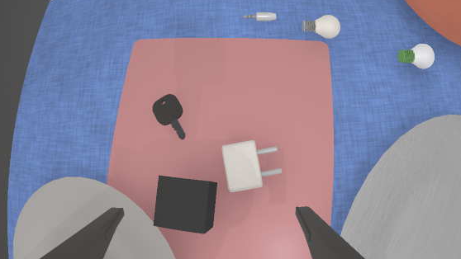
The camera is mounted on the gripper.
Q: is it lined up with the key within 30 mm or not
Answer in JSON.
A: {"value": false}
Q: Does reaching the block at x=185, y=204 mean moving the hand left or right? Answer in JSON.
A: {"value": "left"}
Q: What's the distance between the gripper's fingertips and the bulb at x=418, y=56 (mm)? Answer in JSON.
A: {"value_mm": 249}
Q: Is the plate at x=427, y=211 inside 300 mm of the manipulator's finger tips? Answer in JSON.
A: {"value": true}
